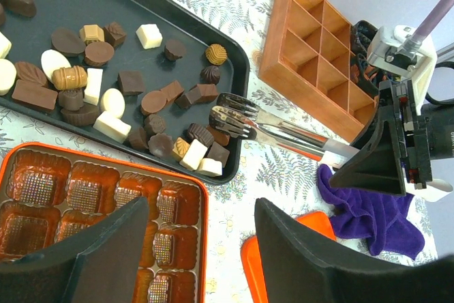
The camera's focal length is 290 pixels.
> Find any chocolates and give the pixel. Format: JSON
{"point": [94, 84]}
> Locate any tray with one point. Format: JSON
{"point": [46, 20]}
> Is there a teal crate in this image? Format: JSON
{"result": false}
